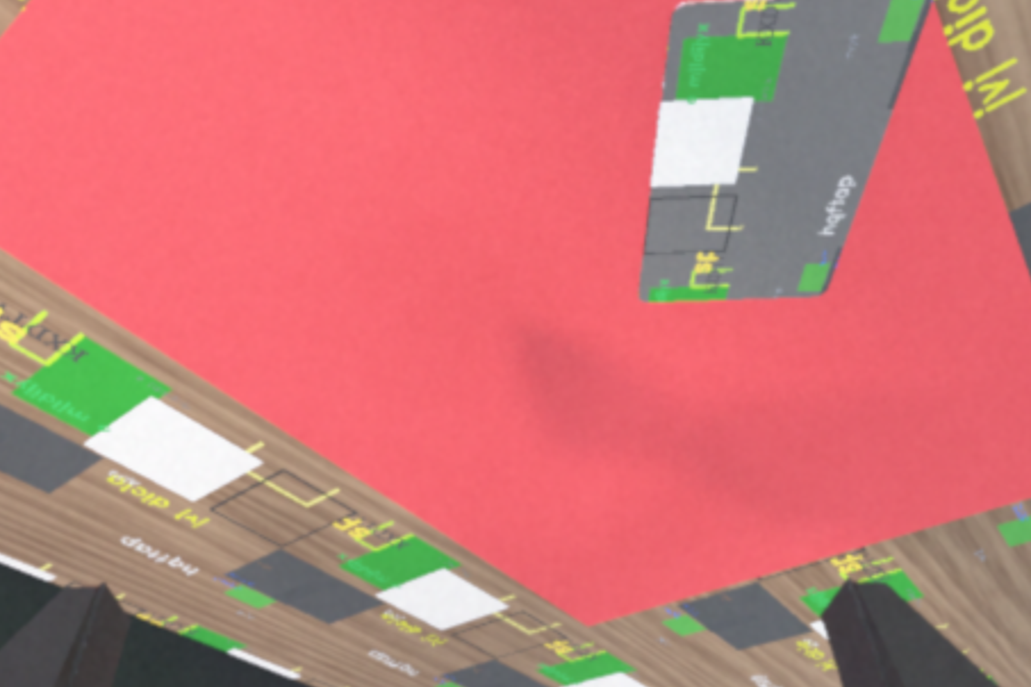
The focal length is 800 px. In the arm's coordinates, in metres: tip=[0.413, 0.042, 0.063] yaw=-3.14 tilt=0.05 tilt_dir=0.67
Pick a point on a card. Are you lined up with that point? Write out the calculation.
Card: at (770, 139)
Going straight down, the gripper lands at: (488, 149)
Error right in the image ≈ 0.068 m
Error up in the image ≈ 0.005 m
Image right, in the arm's axes = (cos(yaw), sin(yaw)) = (cos(-3.14), sin(-3.14)) = (-1.000, -0.002)
Image up, in the arm's axes = (-sin(yaw), cos(yaw)) = (0.002, -1.000)
Move = error right · image right + error up · image up = 0.068 · (-1.000, -0.002) + 0.005 · (0.002, -1.000) = (-0.068, -0.005) m
Goal = tip + move = (0.413, 0.042) + (-0.068, -0.005) = (0.345, 0.037) m
Distance to move = √((-0.068)² + (-0.005)²) = 0.068 m
Lined up (within 0.02 m)? 0.068 ≥ 0.02, so no
